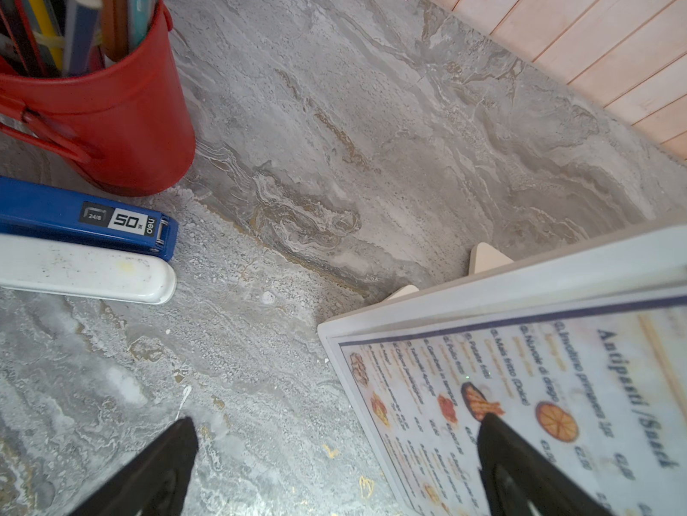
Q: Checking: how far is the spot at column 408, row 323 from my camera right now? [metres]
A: In camera coordinates, the spot at column 408, row 323 has a depth of 0.174 metres.
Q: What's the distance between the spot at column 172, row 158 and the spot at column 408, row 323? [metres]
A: The estimated distance from the spot at column 408, row 323 to the spot at column 172, row 158 is 0.195 metres.
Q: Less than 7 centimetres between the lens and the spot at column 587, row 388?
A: No.
